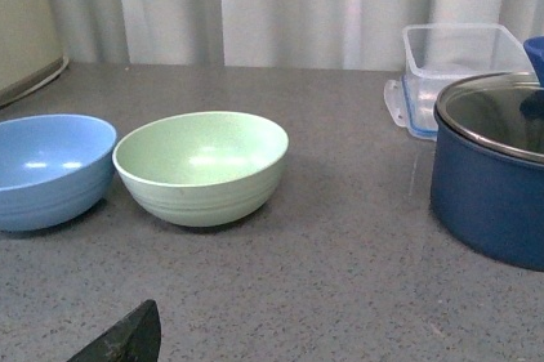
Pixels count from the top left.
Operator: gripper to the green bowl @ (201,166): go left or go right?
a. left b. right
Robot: a.
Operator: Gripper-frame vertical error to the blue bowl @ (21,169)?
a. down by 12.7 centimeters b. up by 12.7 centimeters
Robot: a.
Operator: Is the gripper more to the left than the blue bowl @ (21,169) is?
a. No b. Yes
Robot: a.
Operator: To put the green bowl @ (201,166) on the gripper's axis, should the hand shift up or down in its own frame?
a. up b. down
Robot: b.
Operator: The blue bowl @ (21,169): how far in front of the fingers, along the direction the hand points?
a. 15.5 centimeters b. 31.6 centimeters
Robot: b.
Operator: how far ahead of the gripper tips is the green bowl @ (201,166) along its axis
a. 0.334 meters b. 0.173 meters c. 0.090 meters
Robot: a.
